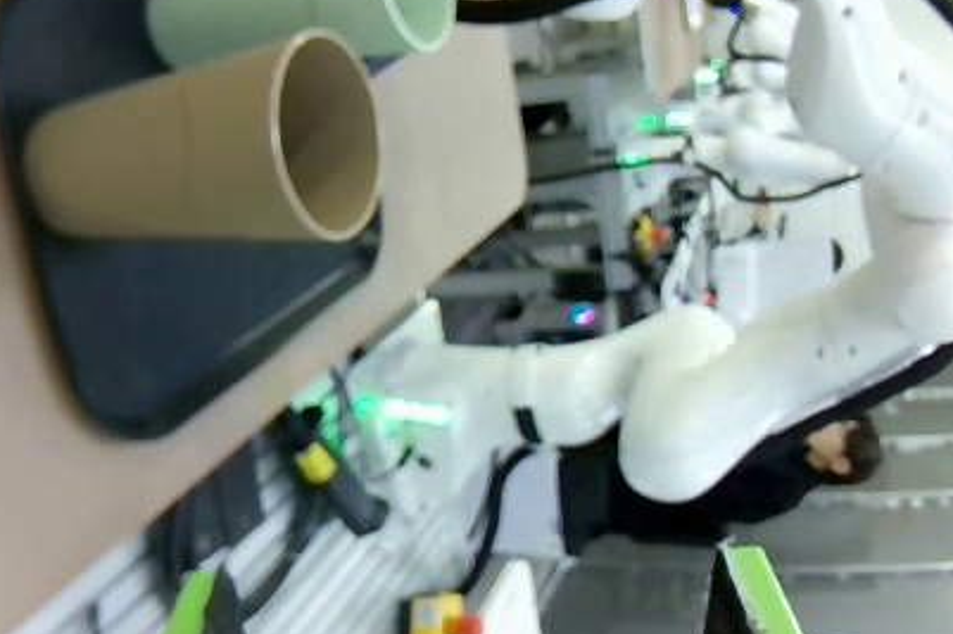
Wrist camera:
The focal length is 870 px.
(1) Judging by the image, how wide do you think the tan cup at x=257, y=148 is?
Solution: About 0.071 meters.
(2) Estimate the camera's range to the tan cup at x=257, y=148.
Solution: About 0.313 meters.
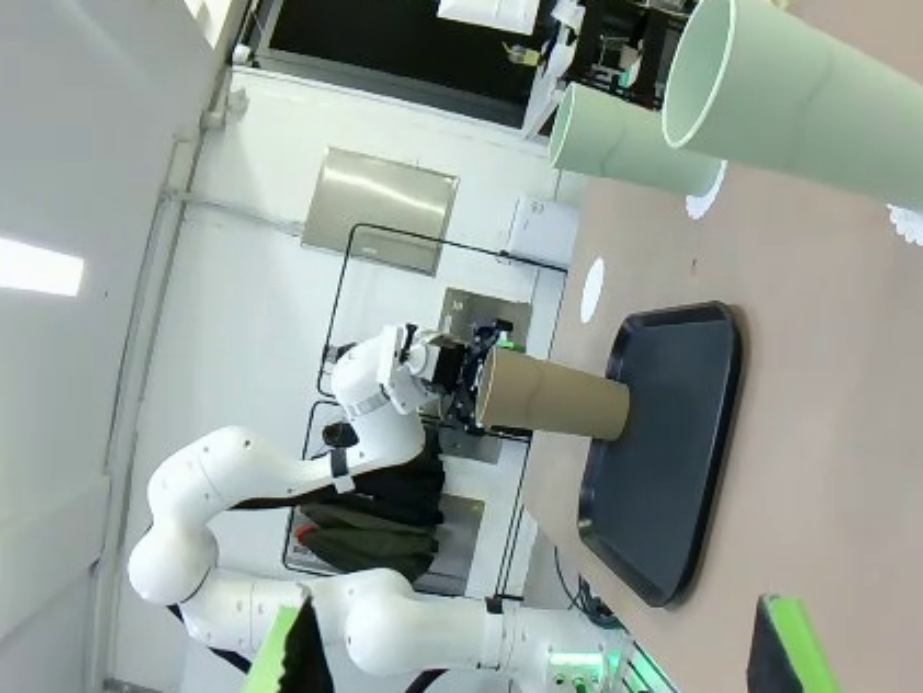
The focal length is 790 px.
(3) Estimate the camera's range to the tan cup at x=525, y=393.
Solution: About 0.830 meters.
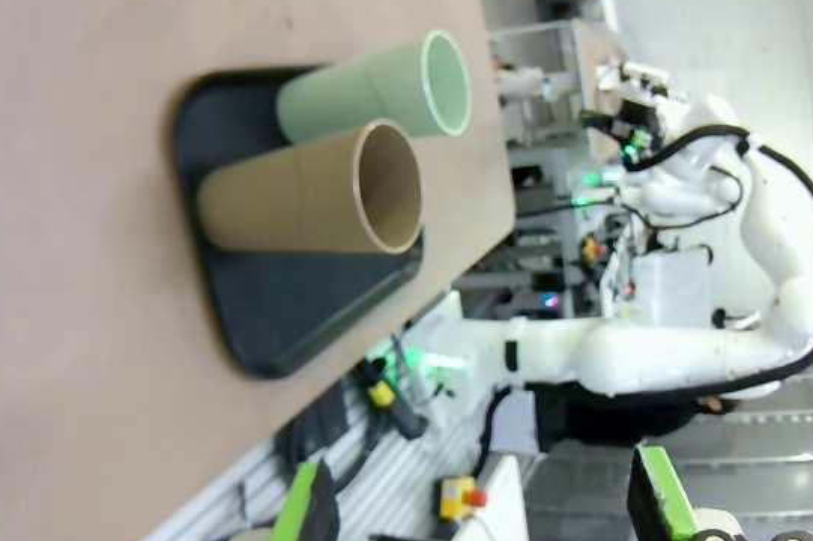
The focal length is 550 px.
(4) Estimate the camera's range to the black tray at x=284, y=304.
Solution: About 0.480 meters.
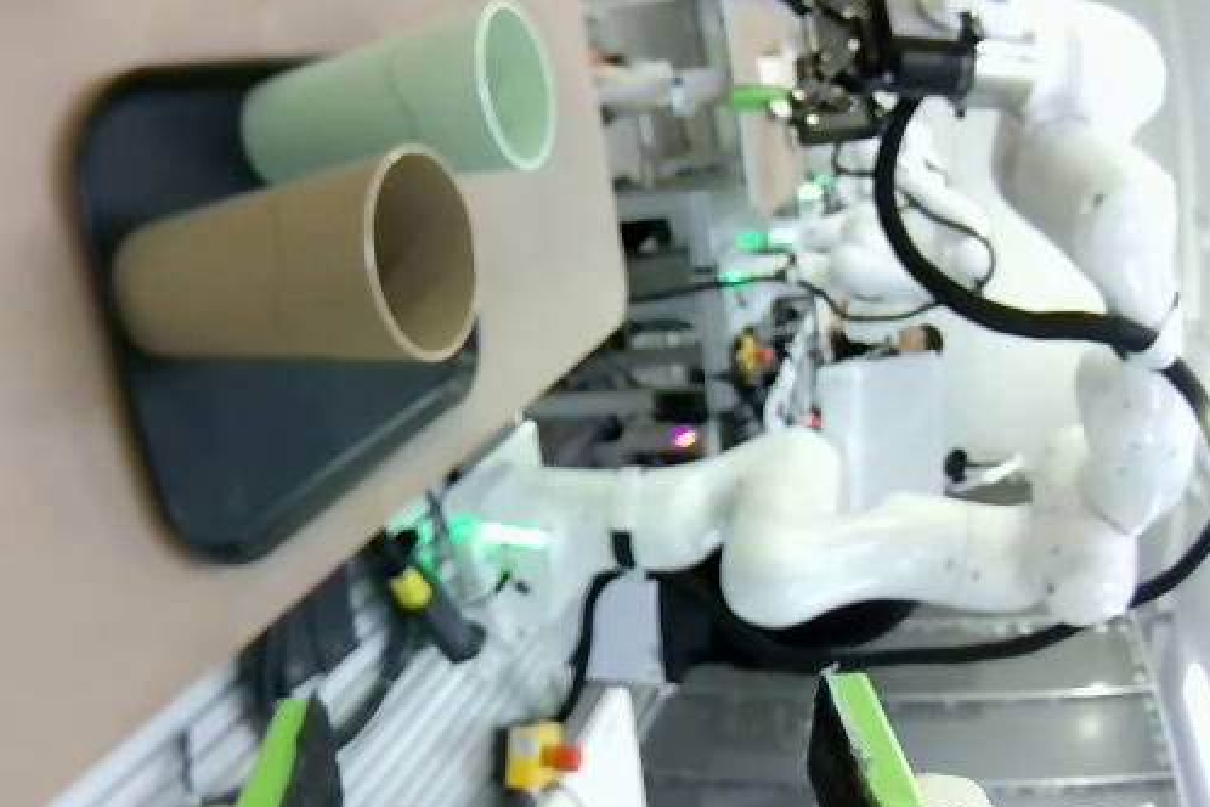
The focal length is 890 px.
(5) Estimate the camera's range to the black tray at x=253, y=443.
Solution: About 0.480 meters.
